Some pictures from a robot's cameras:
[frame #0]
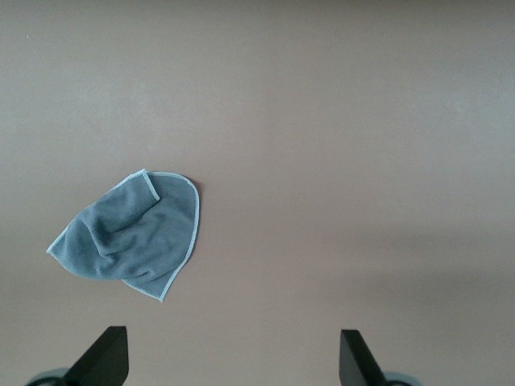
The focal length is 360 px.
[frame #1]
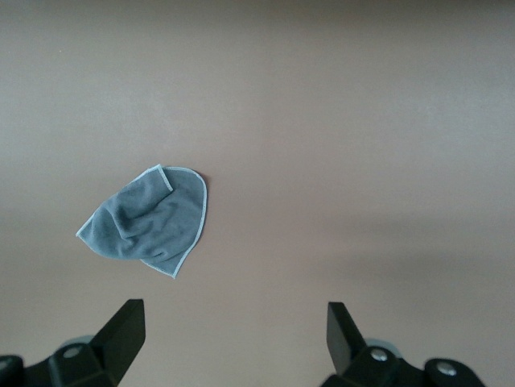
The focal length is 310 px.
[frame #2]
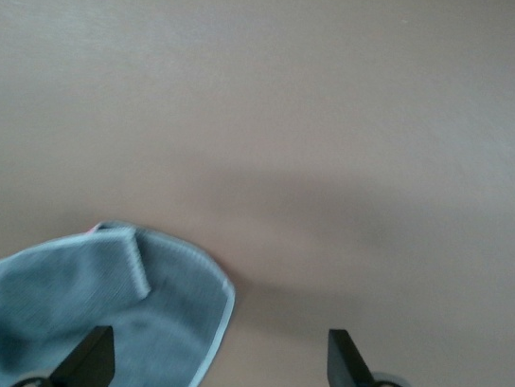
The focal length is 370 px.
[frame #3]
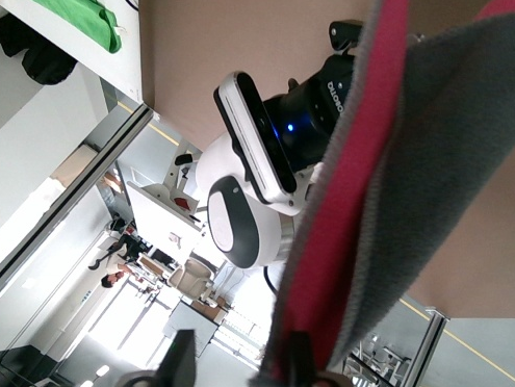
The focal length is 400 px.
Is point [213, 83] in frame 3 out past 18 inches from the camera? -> yes
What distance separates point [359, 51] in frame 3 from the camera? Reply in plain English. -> The camera sees point [359, 51] in frame 3 at a depth of 5.9 inches.
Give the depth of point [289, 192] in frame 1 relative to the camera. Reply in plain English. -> Point [289, 192] in frame 1 lies at roughly 22.7 inches from the camera.
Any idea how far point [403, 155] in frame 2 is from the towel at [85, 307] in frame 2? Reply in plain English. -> The vector from point [403, 155] in frame 2 to the towel at [85, 307] in frame 2 has a length of 9.8 inches.
